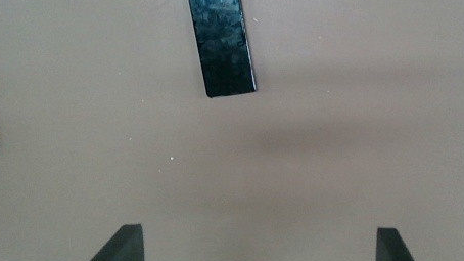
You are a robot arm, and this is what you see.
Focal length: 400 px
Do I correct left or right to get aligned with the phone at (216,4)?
left
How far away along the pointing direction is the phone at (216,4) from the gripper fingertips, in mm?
about 409 mm
